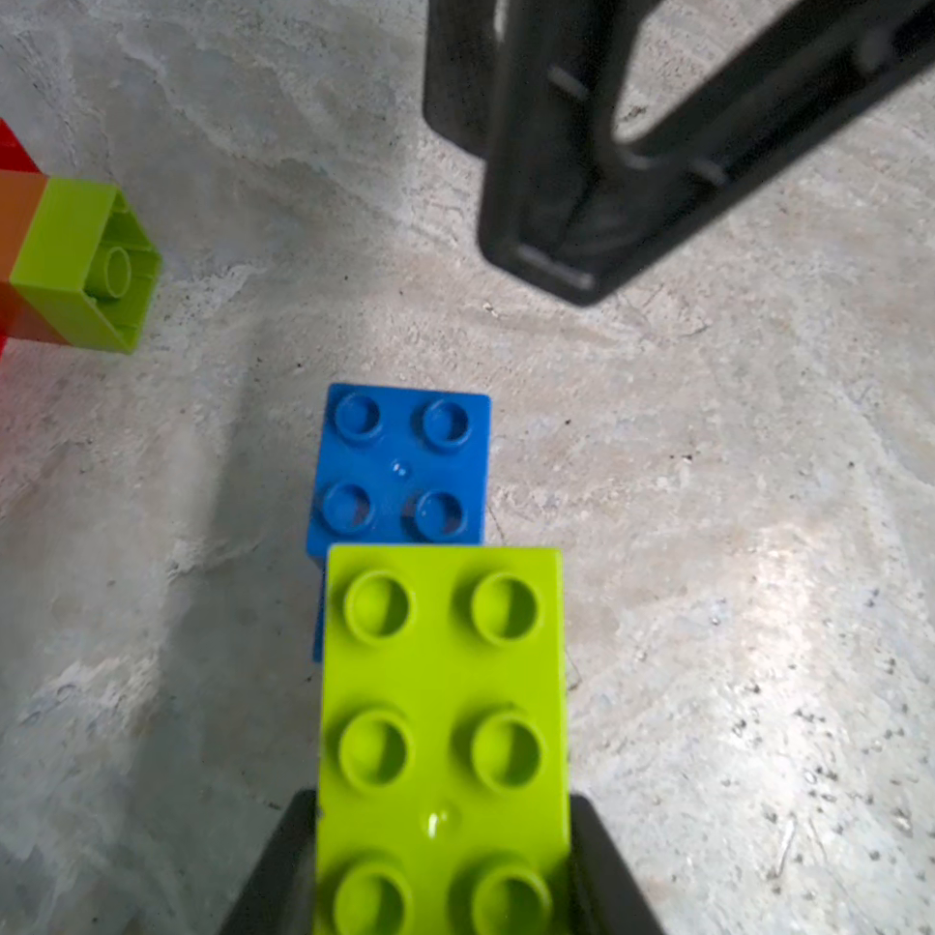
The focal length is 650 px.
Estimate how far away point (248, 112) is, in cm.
21.8
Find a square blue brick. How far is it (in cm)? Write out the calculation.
Position in the image: (404, 444)
Opposite edges: (316, 472), (486, 486)
Size in the image = sqrt((486 - 316)^2 + (486 - 472)^2) = 171 px
Real size ≈ 3.2 cm
Distance from the camera = focal length * real size / size in the image = 650 * 3.2 / 171 = 12.2 cm
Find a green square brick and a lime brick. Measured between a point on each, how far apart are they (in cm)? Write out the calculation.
Green square brick: at (89, 267), depth ≈ 16.4 cm
Lime brick: at (443, 766), depth ≈ 8.2 cm
Offset in the image plane ≈ 11.9 cm
Depth offset = 16.4 - 8.2 = 8.2 cm
Distance = sqrt(offset in the image plane^2 + depth offset^2) = sqrt(11.9^2 + 8.2^2) = 14.5 cm
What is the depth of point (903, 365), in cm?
18.9
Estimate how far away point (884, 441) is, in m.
0.182
